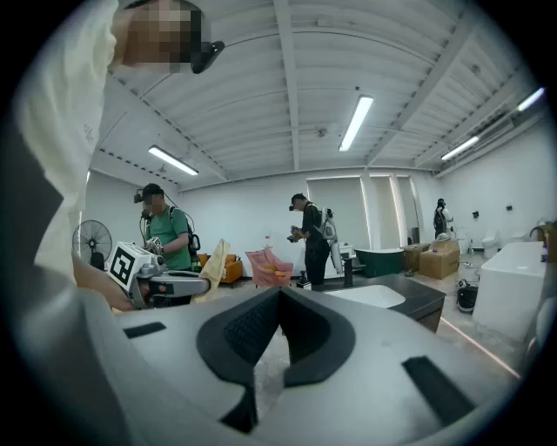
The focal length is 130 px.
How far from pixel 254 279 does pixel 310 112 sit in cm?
290.7

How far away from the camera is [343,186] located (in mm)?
3347

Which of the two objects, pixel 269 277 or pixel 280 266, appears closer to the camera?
pixel 269 277

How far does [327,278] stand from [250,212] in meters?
2.48

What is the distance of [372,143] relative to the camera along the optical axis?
231.0 centimetres

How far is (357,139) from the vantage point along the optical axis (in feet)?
7.41

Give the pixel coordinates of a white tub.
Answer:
[516, 279]

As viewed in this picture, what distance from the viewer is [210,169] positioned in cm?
274.4

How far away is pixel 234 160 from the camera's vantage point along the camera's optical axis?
9.560ft

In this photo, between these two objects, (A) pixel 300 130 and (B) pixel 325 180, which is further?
(B) pixel 325 180

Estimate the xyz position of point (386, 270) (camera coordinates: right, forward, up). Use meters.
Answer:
(2.344, 2.262, -1.113)

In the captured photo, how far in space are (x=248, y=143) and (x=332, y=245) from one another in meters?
2.36

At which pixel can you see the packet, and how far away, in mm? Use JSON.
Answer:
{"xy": [216, 265], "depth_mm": 220}

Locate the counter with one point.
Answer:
(416, 299)

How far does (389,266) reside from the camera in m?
2.26

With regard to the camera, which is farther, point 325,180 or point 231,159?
point 325,180

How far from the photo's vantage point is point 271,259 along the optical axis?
262.8 centimetres

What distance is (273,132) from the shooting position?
203.0cm

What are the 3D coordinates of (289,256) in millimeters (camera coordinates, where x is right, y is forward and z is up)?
(254, 3176, -925)

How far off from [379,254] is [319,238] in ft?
6.11
